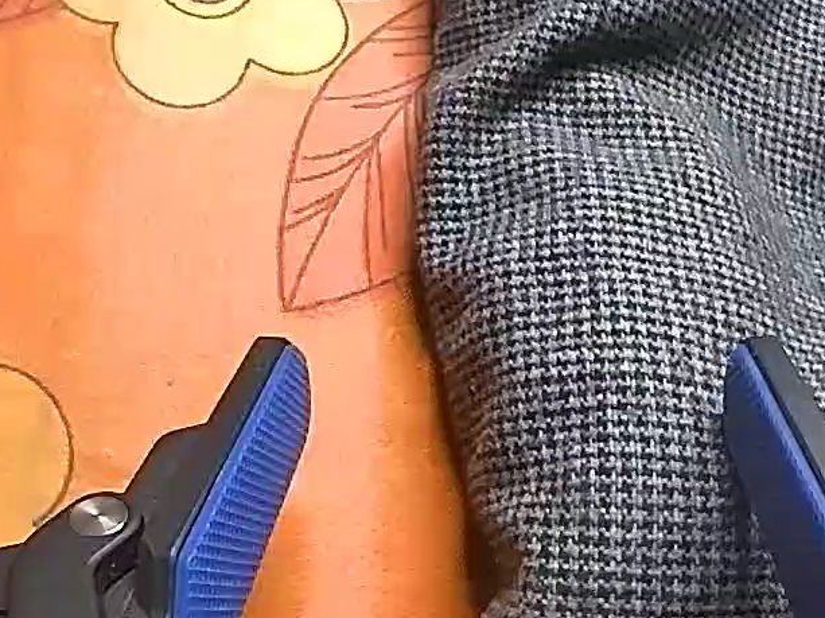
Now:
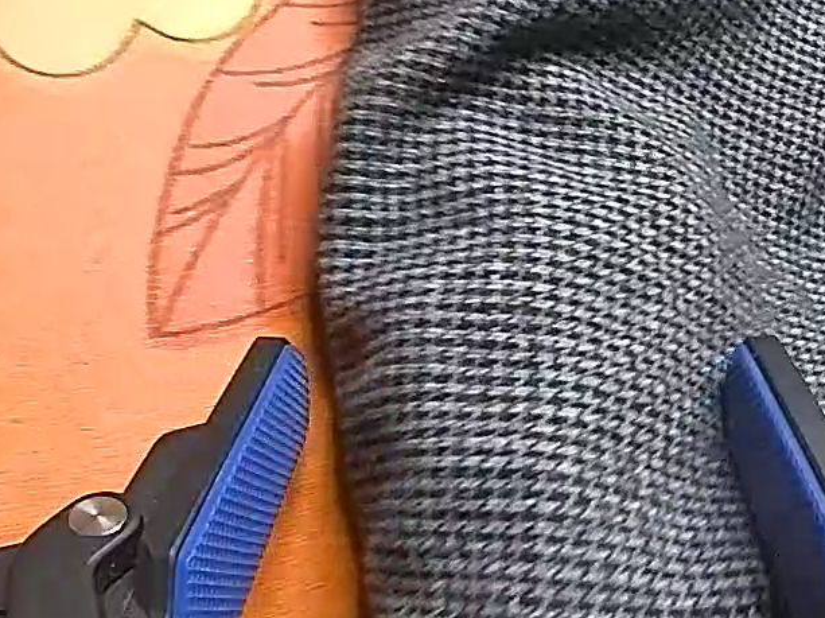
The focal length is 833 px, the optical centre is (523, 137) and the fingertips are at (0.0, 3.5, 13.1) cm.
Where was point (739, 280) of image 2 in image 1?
[765, 228]
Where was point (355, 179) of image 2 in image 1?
[444, 173]
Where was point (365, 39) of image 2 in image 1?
[439, 64]
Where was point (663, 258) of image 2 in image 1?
[697, 208]
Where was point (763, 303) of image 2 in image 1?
[788, 248]
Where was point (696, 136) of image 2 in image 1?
[717, 122]
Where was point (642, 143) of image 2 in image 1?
[670, 126]
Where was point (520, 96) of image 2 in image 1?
[569, 98]
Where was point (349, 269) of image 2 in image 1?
[443, 244]
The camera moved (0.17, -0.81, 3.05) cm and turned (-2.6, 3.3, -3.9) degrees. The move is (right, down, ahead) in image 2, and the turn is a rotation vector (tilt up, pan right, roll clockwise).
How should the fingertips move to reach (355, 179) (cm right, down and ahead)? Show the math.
In image 1: (444, 173)
Lens distortion: small
Without the rotation = (444, 173) rotated by (2.6, -3.3, 3.9) degrees = (394, 128)
Disparity in y = 128 - 179 = -51 px
Pixels from centre = 128 - 137 = -9 px
Depth = (focal length * move down - pixels from centre * move ahead) / disparity = (833 * (-0.81) - (-9) * 3.05) / (-51) = (-674.73 - (-27.45)) / (-51) = -647.28 / (-51) = 12.7 cm
Right of the camera = (x - centre x) * depth / focal length = (355 - 523) * 12.7 / 833 = -2.6 cm
Down from the camera = (y - centre y) * depth / focal length = (179 - 137) * 12.7 / 833 = 0.6 cm
Offset = (right, down, depth) - fingertips = (-2.6, 0.6, 12.7) - (0.0, 3.5, 13.1) = (-2.6, -2.9, -0.4) cm
Is that point where the fingertips would close? no
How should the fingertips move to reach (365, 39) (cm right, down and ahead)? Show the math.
In image 1: (439, 64)
Lens distortion: too large to triangulate
Depth by eye ≈ 15.2 cm
Right of the camera = (x - centre x) * depth / focal length = (365 - 523) * 15.2 / 833 = -2.9 cm
Down from the camera = (y - centre y) * depth / focal length = (39 - 137) * 15.2 / 833 = -1.8 cm
Offset = (right, down, depth) - fingertips = (-2.9, -1.8, 15.2) - (0.0, 3.5, 13.1) = (-2.9, -5.3, 2.1) cm
Is that point where the fingertips would close? no
